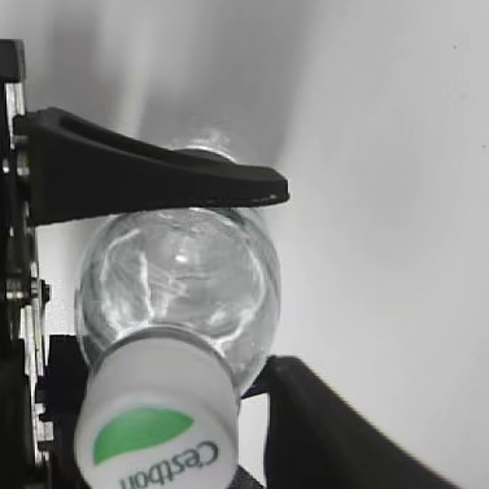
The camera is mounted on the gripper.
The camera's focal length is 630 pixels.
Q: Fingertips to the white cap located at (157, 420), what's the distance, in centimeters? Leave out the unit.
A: 1.1
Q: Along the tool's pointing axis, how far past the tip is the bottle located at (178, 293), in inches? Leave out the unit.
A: 1.6
